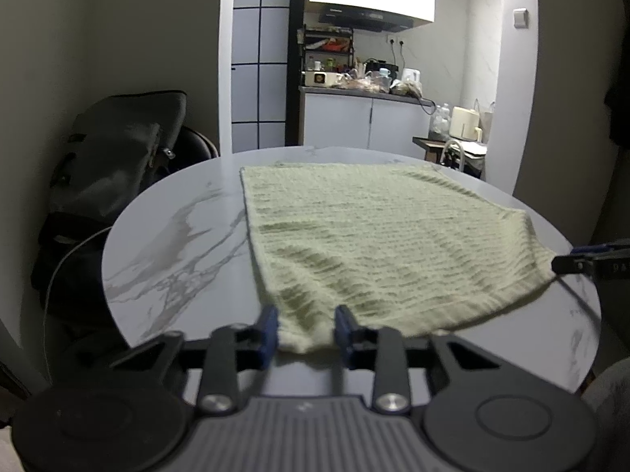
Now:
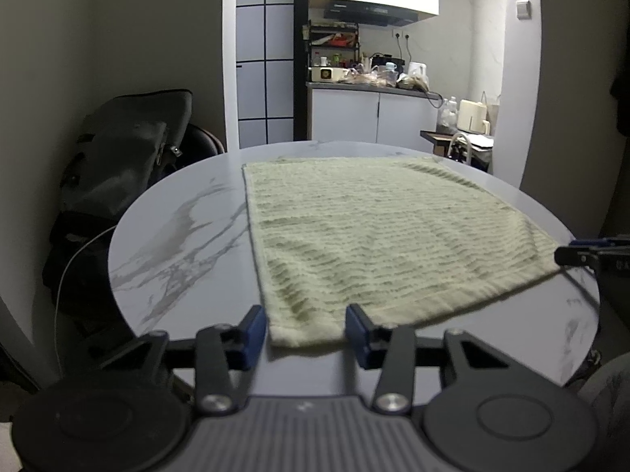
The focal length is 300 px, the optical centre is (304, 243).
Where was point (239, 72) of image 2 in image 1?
[233, 74]
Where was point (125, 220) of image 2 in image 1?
[120, 224]
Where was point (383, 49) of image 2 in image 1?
[377, 55]
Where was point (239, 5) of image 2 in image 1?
[236, 7]
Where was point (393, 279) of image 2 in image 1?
[397, 291]
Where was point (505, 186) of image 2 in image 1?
[500, 193]
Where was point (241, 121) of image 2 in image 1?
[234, 124]
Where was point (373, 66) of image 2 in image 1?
[367, 72]
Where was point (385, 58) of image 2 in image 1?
[378, 63]
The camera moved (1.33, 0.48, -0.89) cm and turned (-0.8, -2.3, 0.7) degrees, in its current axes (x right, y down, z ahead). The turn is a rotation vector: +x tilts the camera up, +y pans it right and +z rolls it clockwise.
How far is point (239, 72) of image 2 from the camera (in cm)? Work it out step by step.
Same point in image 1: (233, 74)
Lens distortion: too large to triangulate
Depth by eye: about 223.6 cm
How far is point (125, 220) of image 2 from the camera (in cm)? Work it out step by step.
Same point in image 1: (120, 224)
Lens distortion: too large to triangulate
Depth by eye: about 28.7 cm
